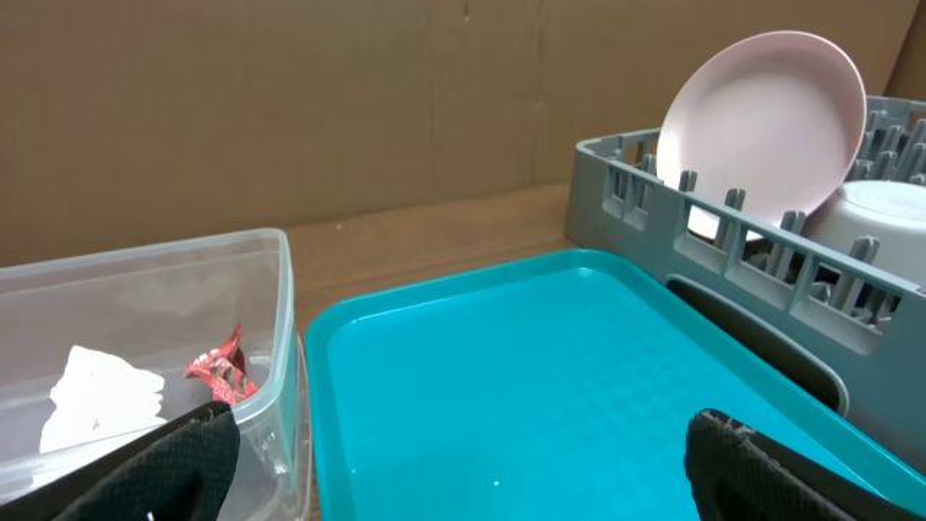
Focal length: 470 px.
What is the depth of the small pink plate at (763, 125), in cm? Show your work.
Physical span ≈ 16.7 cm
Opposite edges: (683, 88), (856, 152)
Apparent span = √((856 - 683)² + (152 - 88)²) = 184 px
Distance = focal length · physical span / apparent span = 470 · 16.7 / 184 = 42.7 cm
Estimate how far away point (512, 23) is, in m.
0.56
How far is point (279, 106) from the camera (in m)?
0.52
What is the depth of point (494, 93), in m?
0.59
